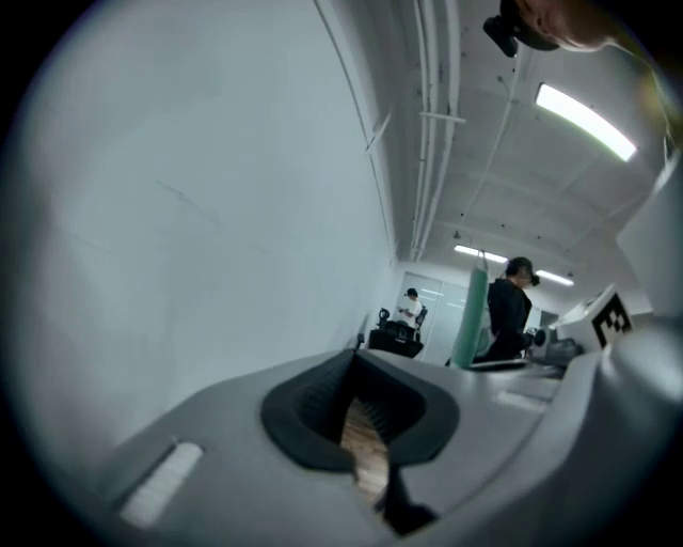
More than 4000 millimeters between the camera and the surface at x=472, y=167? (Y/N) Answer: N
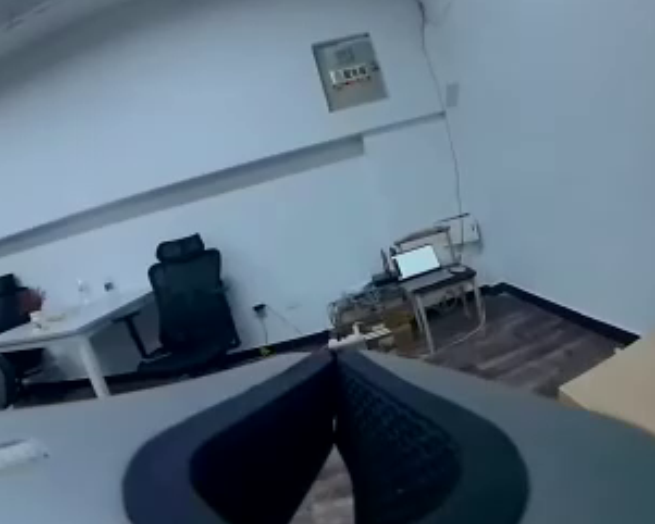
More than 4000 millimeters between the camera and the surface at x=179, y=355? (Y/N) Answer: N
